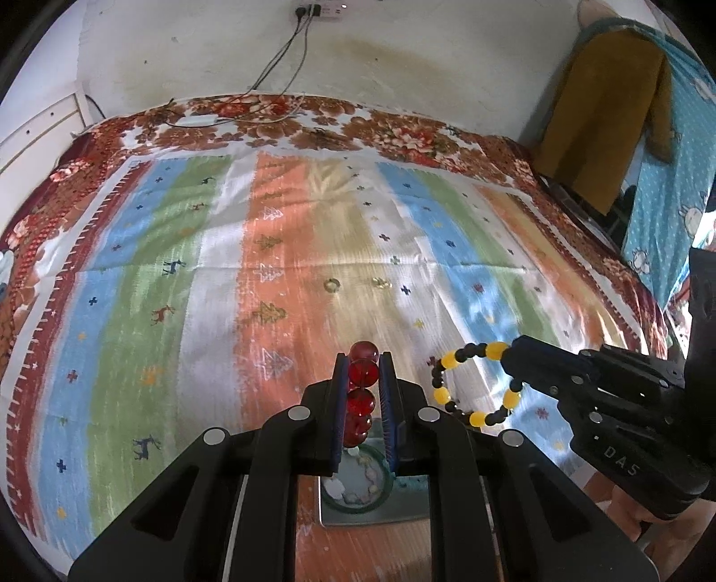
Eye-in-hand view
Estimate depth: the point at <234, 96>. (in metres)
0.717
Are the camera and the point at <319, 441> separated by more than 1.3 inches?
yes
